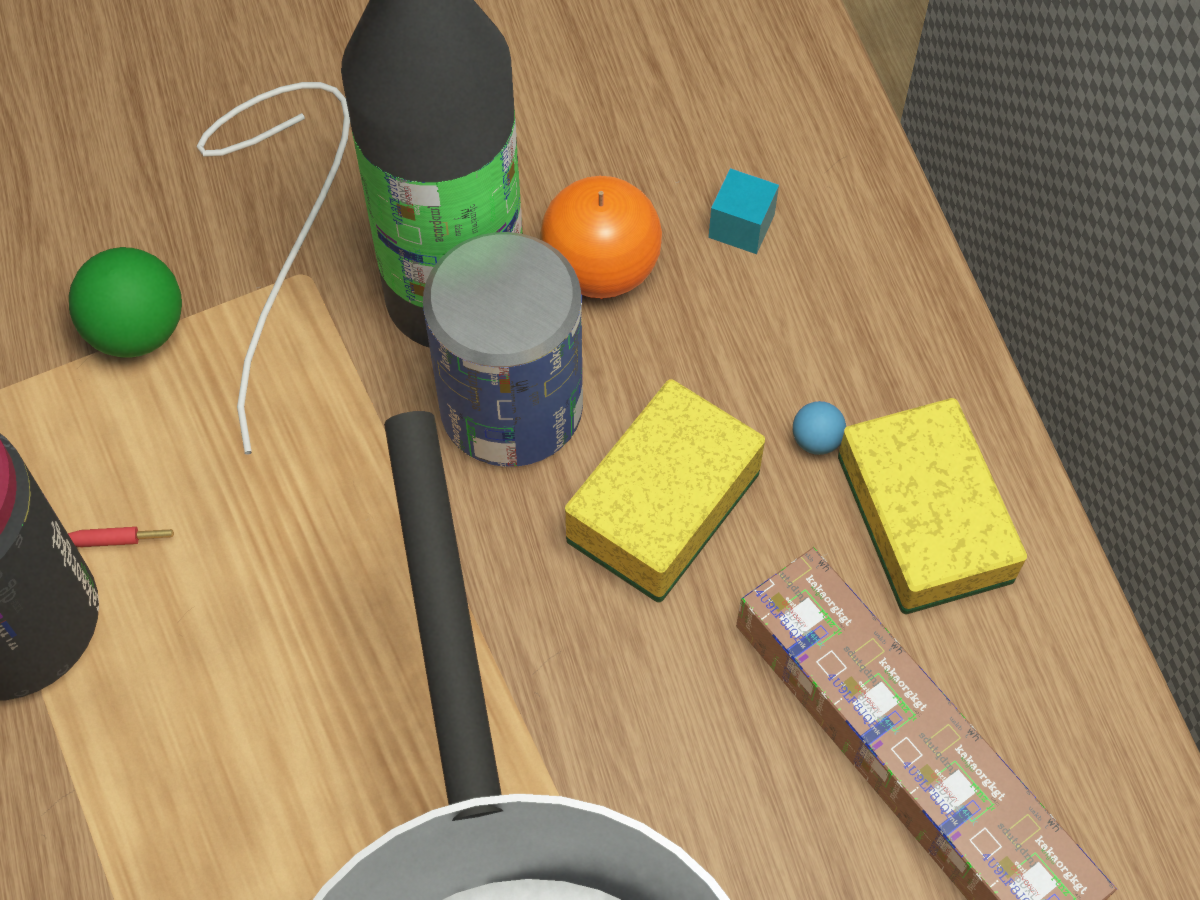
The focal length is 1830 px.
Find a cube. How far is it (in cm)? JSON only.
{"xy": [743, 211], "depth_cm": 97.0}
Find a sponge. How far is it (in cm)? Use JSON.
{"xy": [664, 490], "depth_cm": 88.1}
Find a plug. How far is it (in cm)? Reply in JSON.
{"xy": [115, 536], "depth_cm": 90.3}
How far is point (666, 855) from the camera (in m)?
0.732
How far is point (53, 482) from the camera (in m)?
0.926
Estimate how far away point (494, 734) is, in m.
0.865
